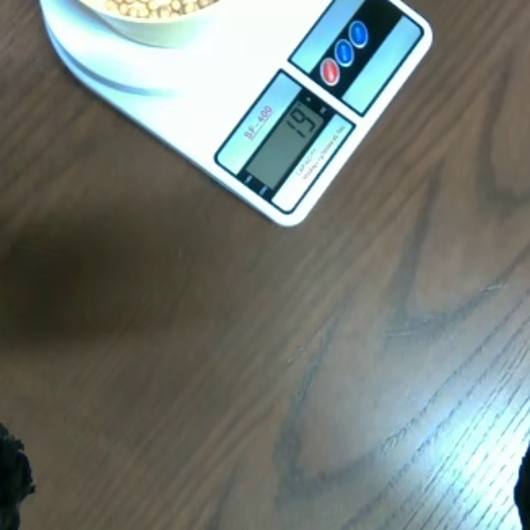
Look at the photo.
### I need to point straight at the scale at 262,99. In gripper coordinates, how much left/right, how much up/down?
left by 0.8 centimetres, up by 3.0 centimetres

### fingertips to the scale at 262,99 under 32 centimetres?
yes

